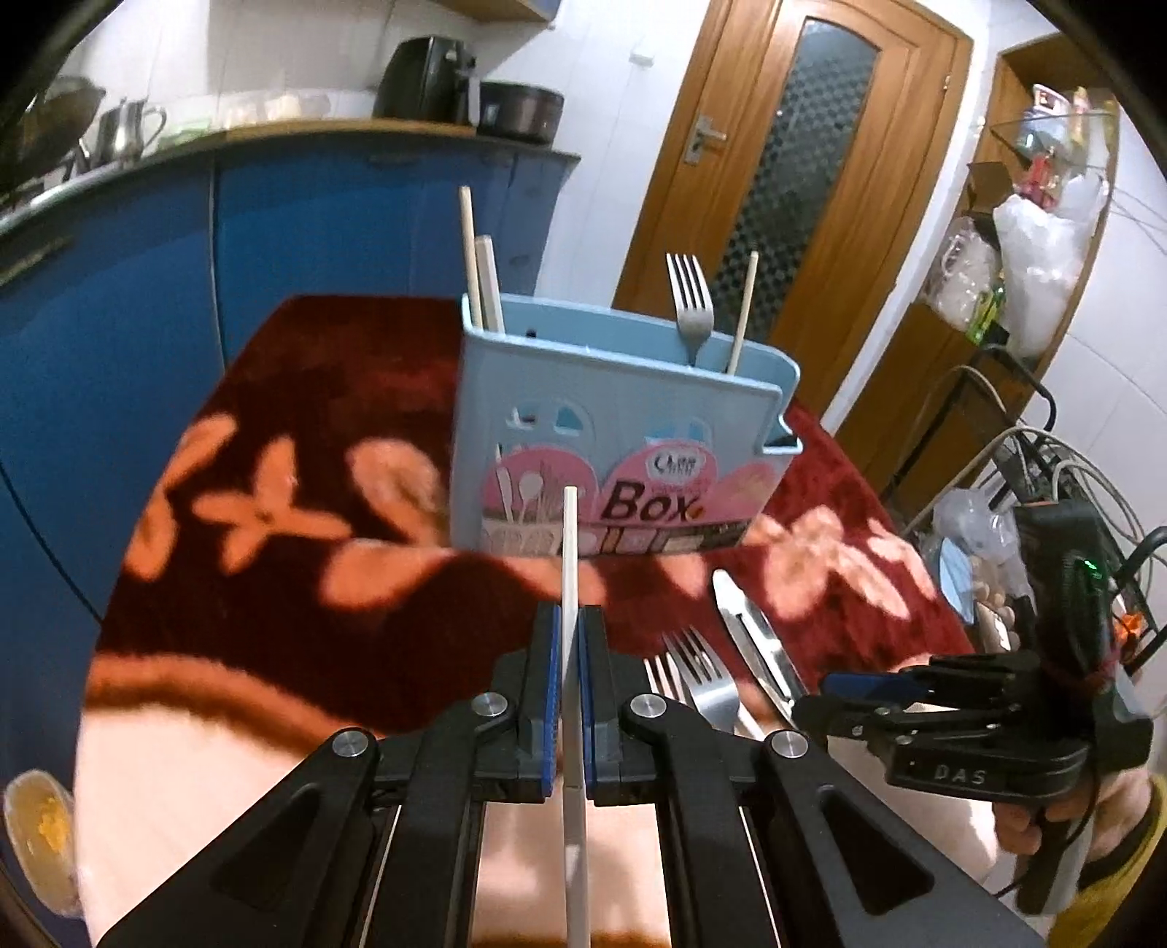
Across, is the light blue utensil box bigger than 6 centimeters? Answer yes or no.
yes
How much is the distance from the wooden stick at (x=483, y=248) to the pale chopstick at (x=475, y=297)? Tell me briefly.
2.4 centimeters or so.
